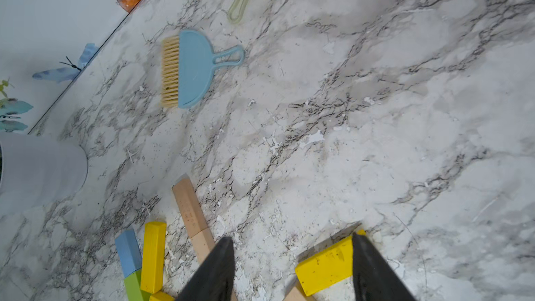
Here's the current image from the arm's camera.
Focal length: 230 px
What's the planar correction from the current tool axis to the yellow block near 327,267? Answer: 0.043 m right, 0.158 m down
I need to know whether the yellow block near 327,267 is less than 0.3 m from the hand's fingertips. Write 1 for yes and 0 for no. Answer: 1
